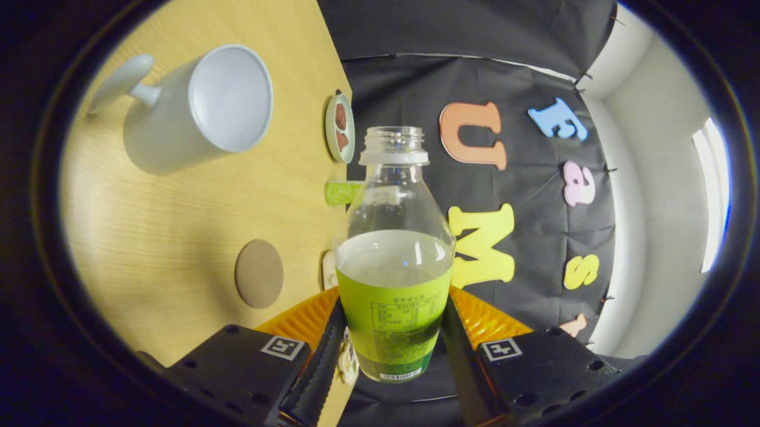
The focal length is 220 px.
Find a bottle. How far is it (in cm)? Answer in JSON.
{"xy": [394, 252], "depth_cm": 10.0}
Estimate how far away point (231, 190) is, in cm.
20.5
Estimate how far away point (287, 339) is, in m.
0.069
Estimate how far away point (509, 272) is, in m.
0.732
